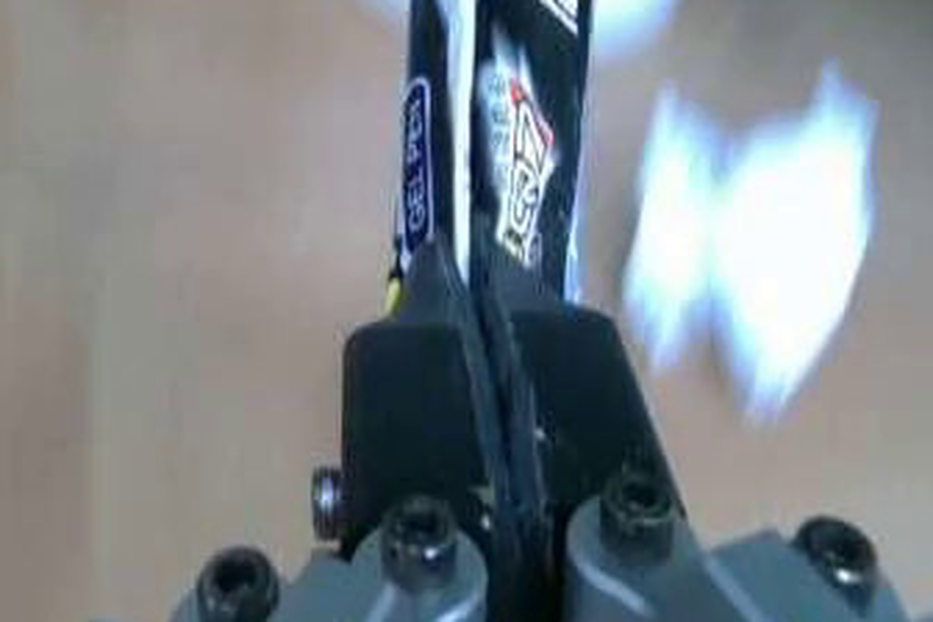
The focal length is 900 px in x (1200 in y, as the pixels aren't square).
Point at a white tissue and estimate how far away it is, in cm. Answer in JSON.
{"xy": [751, 223], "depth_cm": 47.0}
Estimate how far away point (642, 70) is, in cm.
69.5
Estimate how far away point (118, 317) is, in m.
0.475
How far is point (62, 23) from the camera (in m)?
0.629
